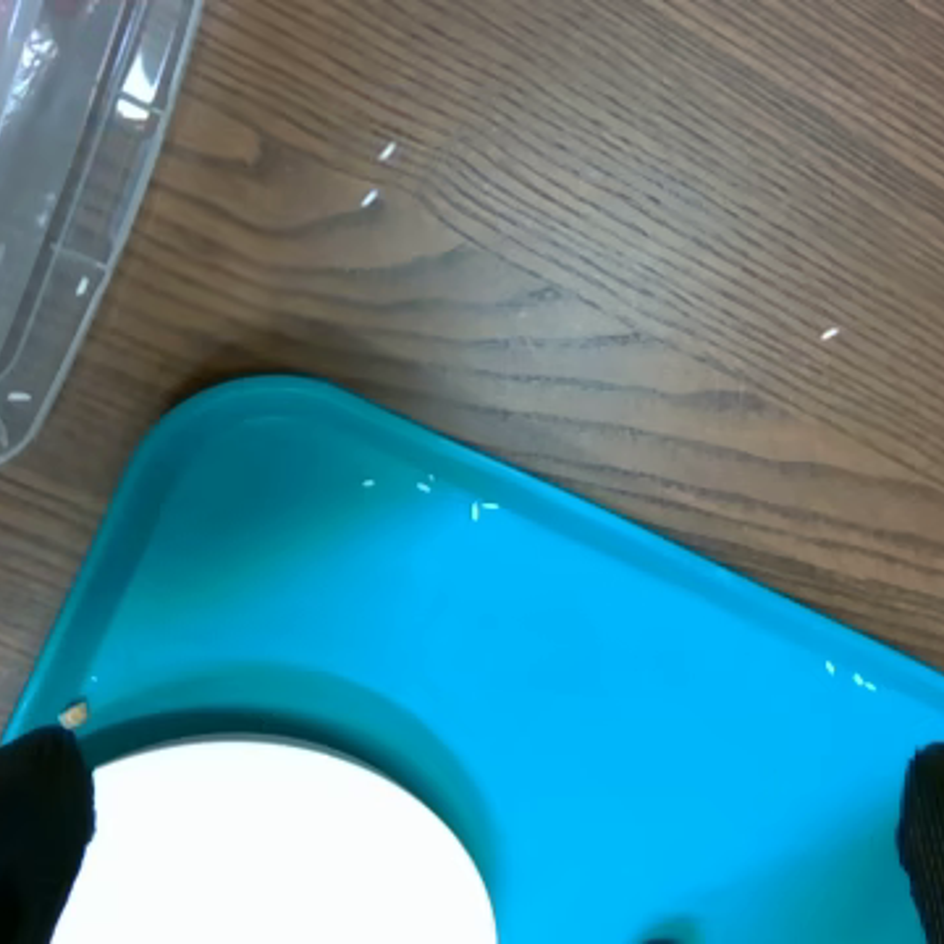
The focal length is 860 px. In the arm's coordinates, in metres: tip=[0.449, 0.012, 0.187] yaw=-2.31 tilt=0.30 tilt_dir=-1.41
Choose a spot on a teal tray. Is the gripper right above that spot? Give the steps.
Teal tray: pixel (357, 593)
Going straight down, the gripper lands at: (387, 454)
Offset right in the picture ~ -0.011 m
Offset up in the picture ~ -0.048 m
Picture right, in the arm's axes = (cos(yaw), sin(yaw)) = (cos(-2.31), sin(-2.31)) = (-0.674, -0.739)
Picture up, in the arm's axes = (-sin(yaw), cos(yaw)) = (0.739, -0.674)
Move = offset right * picture right + offset up * picture up = -0.011 * (-0.674, -0.739) + (-0.048) * (0.739, -0.674) = (-0.028, 0.040) m
Goal = tip + move = (0.449, 0.012) + (-0.028, 0.040) = (0.421, 0.052) m
Length of the move = sqrt((-0.028)**2 + 0.040**2) = 0.049 m
Lined up (within 0.02 m)? 0.049 >= 0.02, so no
